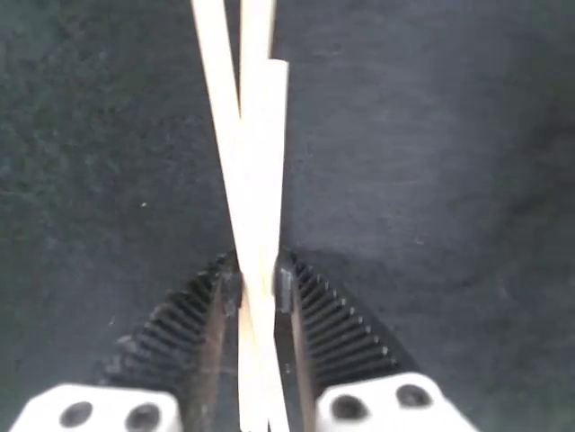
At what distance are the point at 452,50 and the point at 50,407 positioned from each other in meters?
0.115

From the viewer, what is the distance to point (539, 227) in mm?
121

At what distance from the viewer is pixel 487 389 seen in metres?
0.148

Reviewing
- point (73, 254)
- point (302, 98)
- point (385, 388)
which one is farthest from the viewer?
point (73, 254)

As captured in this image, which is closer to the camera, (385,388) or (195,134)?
(385,388)

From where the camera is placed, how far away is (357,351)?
0.297ft

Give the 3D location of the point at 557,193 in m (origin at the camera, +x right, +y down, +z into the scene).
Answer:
(0.079, -0.005, 0.117)

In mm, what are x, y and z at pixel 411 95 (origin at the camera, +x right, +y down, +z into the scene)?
(33, -29, 105)

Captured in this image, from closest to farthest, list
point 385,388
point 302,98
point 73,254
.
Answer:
point 385,388 → point 302,98 → point 73,254

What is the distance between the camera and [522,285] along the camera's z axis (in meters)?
0.130

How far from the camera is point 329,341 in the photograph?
3.72 inches

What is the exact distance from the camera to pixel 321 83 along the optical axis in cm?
10.4

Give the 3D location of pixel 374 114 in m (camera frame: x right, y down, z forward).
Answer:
(0.024, -0.025, 0.107)

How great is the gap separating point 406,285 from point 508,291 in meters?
0.032

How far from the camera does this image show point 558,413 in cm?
15.4

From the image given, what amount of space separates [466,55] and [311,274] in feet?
0.226

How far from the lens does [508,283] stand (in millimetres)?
130

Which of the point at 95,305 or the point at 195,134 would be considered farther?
the point at 95,305

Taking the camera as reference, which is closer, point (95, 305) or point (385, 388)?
point (385, 388)

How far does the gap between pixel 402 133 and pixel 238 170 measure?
0.148ft

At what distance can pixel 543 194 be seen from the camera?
117mm

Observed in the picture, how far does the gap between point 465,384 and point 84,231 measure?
14.0cm

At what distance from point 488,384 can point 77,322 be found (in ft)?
0.477
